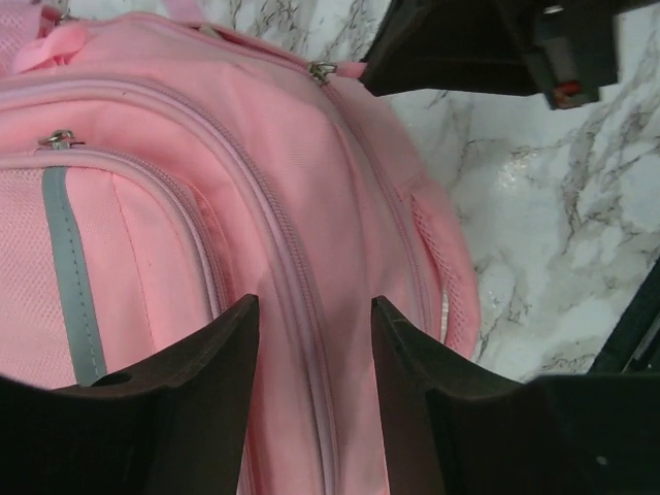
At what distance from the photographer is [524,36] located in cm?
11.6

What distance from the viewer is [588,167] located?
0.285m

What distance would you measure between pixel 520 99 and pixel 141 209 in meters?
0.260

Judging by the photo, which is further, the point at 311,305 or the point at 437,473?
the point at 311,305

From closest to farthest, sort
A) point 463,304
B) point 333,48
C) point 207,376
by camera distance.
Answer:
point 207,376 < point 463,304 < point 333,48

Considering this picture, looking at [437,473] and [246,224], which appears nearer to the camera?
[437,473]

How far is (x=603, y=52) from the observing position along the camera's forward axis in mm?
111

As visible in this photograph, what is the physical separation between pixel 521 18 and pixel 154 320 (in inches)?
6.16

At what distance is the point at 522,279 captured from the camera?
0.300m

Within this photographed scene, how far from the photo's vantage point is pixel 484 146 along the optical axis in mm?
289

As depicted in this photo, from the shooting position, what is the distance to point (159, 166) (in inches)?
6.14

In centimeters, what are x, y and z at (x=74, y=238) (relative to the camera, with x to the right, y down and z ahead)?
(-9.5, -0.5, 14.7)

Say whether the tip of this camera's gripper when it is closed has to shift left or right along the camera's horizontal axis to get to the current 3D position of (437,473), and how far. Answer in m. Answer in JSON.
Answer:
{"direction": "right", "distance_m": 0.023}

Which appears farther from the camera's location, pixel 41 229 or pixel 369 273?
pixel 369 273

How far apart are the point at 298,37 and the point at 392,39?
16.5 cm

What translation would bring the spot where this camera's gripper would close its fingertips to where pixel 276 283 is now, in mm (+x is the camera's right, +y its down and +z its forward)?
(-15, -7, 4)

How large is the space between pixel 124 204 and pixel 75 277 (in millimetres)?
33

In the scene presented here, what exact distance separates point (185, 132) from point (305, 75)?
6.5 cm

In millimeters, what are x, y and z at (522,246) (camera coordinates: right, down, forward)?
(140, -4, 296)

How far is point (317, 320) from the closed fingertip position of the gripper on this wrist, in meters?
0.015

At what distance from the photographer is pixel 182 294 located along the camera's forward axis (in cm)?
14.7

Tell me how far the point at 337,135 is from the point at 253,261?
63 mm

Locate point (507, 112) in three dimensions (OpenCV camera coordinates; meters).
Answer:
(0.124, -0.099, 0.284)

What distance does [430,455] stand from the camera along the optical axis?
0.197 feet

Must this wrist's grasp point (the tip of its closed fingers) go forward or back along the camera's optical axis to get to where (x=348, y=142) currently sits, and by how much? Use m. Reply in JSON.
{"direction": "forward", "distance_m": 0.026}

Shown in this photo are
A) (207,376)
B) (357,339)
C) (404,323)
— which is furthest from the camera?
(357,339)

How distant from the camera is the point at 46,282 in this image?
0.150 m
